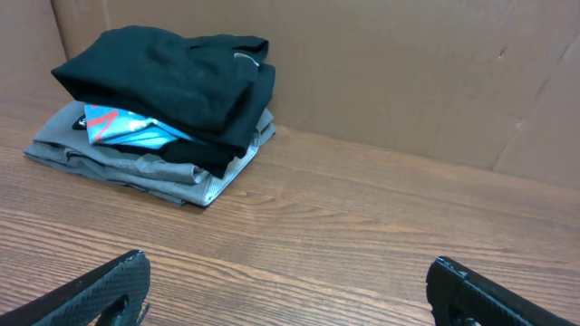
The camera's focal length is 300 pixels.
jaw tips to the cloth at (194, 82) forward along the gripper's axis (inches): 10.8
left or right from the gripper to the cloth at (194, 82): left
